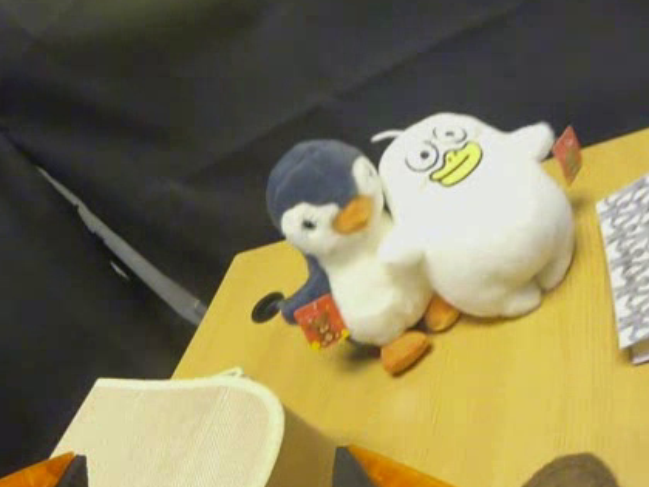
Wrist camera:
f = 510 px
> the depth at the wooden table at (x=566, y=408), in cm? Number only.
34.1
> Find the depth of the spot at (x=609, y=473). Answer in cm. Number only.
27.6
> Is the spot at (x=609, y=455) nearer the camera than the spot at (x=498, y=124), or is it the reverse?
spot at (x=609, y=455)
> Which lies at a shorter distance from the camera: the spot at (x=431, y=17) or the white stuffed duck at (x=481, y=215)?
white stuffed duck at (x=481, y=215)
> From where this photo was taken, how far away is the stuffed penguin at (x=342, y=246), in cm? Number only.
41.6
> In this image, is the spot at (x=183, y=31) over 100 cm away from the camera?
No.
